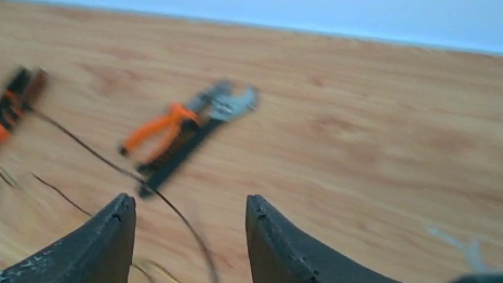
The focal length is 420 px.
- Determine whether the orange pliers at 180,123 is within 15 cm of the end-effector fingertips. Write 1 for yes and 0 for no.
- 0
